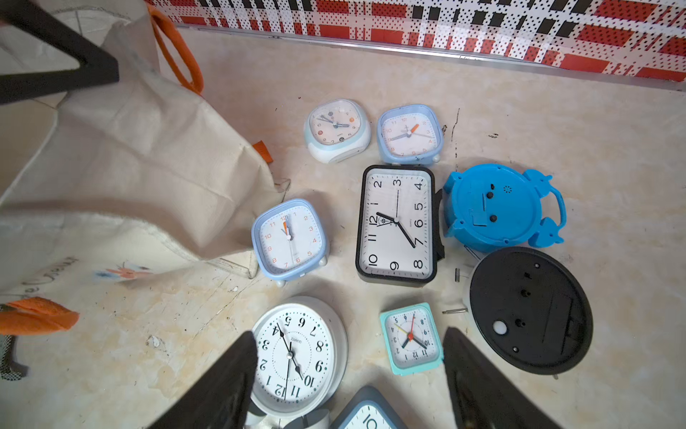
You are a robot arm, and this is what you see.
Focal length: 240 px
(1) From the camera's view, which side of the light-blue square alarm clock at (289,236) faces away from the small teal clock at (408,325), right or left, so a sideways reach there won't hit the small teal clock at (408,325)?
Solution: left
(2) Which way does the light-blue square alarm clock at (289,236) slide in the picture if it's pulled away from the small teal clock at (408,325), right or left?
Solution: left
